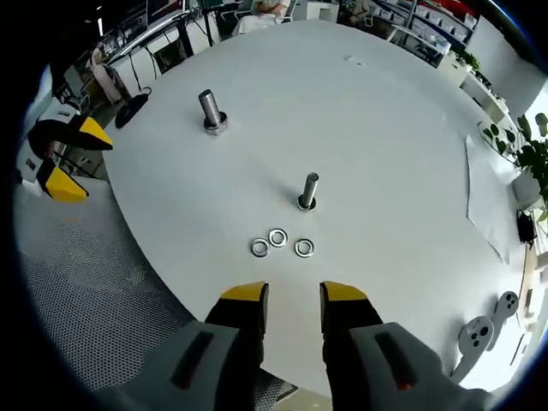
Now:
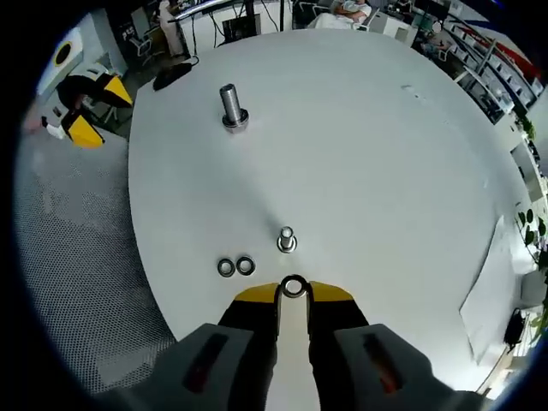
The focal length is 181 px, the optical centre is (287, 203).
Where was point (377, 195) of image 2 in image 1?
[359, 145]
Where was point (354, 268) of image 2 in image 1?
[367, 205]
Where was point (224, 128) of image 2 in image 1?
[207, 133]
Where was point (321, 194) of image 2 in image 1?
[315, 157]
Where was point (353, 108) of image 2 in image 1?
[311, 87]
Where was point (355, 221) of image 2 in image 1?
[351, 169]
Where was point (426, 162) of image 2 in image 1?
[387, 111]
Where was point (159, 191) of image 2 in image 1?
[162, 208]
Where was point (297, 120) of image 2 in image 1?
[269, 108]
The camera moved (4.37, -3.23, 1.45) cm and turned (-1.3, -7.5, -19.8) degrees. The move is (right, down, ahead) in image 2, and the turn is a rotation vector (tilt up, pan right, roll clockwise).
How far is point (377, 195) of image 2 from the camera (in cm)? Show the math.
In image 1: (359, 145)
Lens distortion: too large to triangulate
Depth ≈ 19.6 cm
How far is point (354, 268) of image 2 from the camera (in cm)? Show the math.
In image 1: (367, 205)
Lens distortion: too large to triangulate
Depth ≈ 16.8 cm
